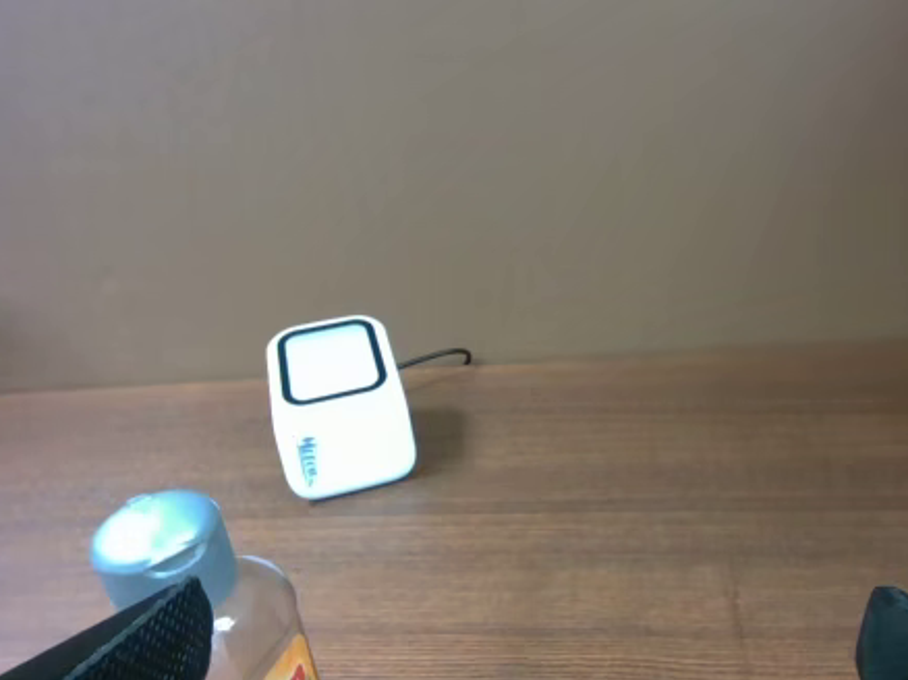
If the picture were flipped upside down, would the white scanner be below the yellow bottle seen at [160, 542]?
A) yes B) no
A
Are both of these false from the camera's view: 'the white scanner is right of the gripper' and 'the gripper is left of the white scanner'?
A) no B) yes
B
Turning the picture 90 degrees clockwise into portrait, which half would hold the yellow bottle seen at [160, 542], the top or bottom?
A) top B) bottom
A
